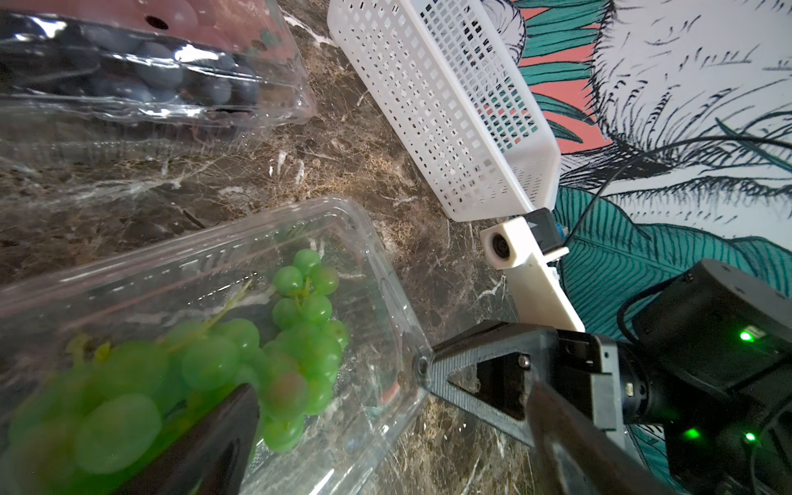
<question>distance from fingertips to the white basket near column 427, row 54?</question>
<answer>Approx. 260 millimetres</answer>
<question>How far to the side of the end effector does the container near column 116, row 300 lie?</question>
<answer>Left by 137 millimetres</answer>
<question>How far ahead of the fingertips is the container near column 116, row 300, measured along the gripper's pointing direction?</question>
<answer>Approx. 49 millimetres</answer>
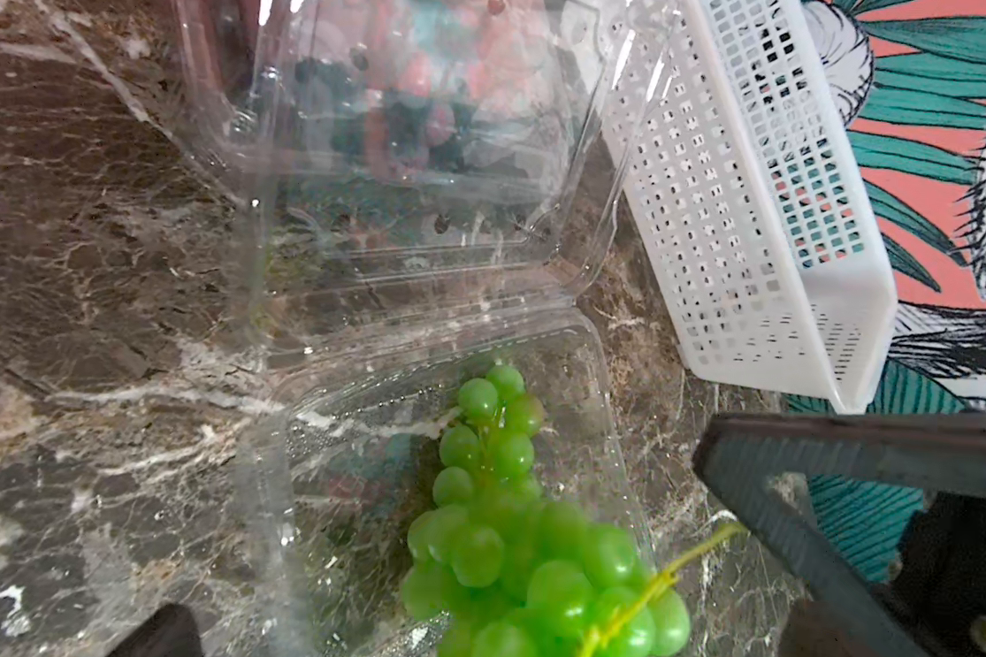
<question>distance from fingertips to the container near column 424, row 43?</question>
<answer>Approx. 172 millimetres</answer>
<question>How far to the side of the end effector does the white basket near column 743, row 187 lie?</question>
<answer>Right by 153 millimetres</answer>
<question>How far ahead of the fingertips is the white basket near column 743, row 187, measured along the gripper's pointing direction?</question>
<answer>Approx. 278 millimetres</answer>
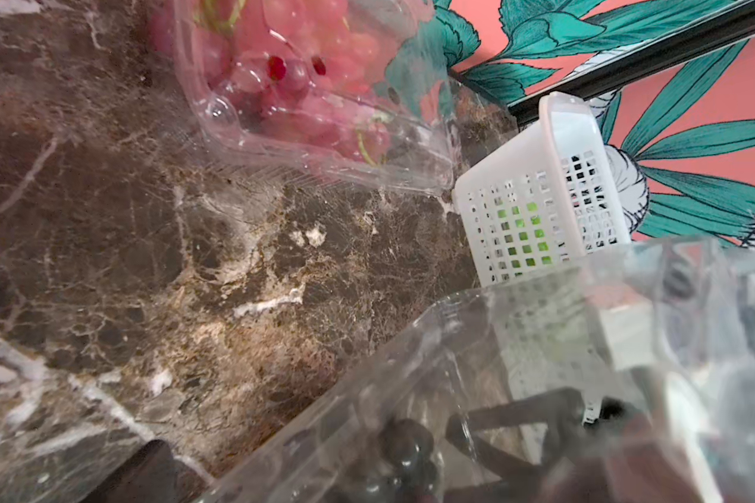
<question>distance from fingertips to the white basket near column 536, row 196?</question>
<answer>Approx. 270 millimetres</answer>
